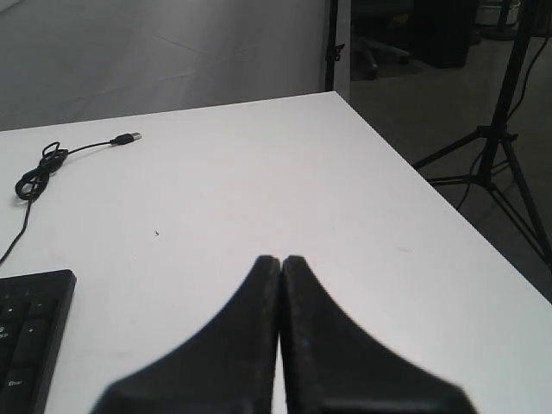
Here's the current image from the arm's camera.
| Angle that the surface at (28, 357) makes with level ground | 7° |
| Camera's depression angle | 37° |
